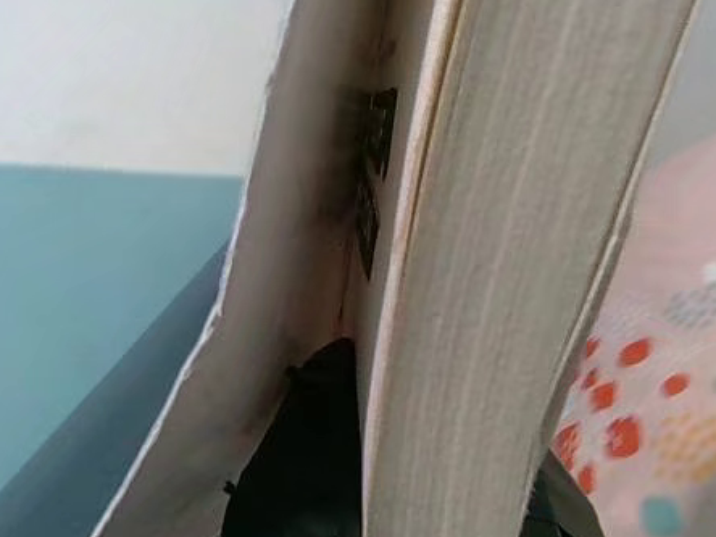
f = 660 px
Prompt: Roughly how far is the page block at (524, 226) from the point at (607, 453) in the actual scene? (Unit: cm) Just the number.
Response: 47.2

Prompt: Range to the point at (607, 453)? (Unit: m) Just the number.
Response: 0.477

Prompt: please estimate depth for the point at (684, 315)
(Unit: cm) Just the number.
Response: 50.9

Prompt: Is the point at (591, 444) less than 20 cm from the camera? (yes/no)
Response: No.

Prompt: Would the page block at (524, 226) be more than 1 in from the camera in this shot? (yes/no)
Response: Yes.

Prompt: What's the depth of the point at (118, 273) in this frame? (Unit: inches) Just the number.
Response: 32.3

